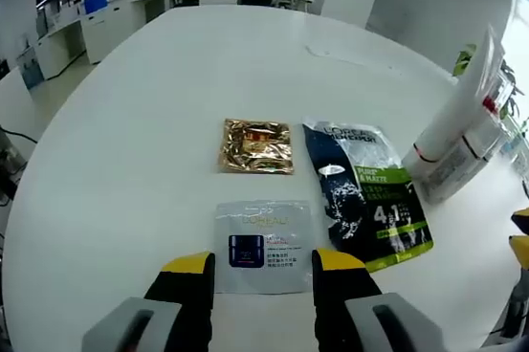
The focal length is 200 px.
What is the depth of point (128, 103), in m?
0.206
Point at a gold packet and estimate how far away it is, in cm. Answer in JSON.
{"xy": [255, 145], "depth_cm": 18.3}
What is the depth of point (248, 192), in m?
0.154
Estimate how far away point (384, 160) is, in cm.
18.8
